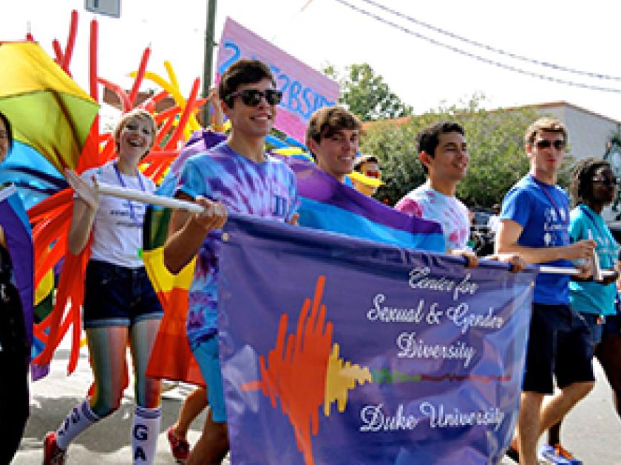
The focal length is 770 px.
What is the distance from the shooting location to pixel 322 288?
280cm

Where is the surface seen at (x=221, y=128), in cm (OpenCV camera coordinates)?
(-56, -66, 483)

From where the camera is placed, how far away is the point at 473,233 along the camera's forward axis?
57.8 ft

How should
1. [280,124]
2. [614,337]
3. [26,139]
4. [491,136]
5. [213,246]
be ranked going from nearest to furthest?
1. [213,246]
2. [26,139]
3. [614,337]
4. [280,124]
5. [491,136]

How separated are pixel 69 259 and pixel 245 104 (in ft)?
6.53

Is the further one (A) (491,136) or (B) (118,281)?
(A) (491,136)

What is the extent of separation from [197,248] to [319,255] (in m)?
0.47

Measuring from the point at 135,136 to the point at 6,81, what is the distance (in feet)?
2.52

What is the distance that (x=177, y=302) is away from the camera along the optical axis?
11.0 feet

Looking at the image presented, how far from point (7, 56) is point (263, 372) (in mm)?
2122

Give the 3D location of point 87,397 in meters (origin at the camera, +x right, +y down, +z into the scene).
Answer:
(-1.18, 0.88, 4.03)

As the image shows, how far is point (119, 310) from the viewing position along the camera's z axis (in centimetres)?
388

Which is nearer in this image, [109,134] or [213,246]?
[213,246]

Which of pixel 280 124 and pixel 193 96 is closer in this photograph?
pixel 193 96

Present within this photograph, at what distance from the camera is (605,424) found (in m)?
6.26

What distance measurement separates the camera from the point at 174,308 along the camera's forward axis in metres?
3.33

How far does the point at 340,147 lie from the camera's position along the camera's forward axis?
3.60 metres

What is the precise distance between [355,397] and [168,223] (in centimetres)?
108

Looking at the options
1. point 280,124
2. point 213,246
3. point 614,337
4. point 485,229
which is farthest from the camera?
point 485,229

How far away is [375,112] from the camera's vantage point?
67.4m

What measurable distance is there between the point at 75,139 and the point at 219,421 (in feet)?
6.66

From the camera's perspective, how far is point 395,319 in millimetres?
3088

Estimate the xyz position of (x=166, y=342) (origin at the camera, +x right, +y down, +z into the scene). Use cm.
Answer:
(-61, 46, 322)
